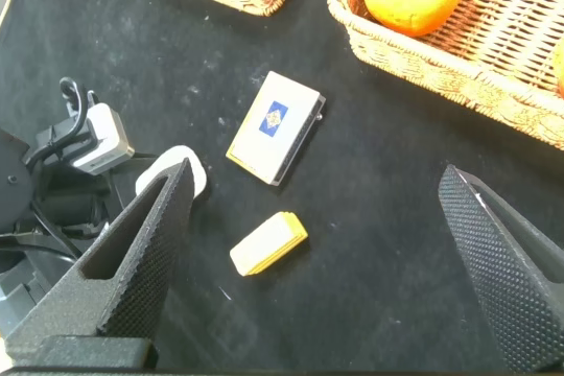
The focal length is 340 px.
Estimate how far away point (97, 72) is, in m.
0.482
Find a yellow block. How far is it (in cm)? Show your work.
Pixel: (267, 243)
Edges: (236, 268), (299, 219)
Size in pixels = sqrt((299 - 236)**2 + (268 - 219)**2) = 80 px
True size ~ 7.2 cm
Distance = focal length * true size / size in pixels = 340 * 7.2 / 80 = 30.6 cm
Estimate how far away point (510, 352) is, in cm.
7.8
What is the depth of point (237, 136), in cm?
34.8
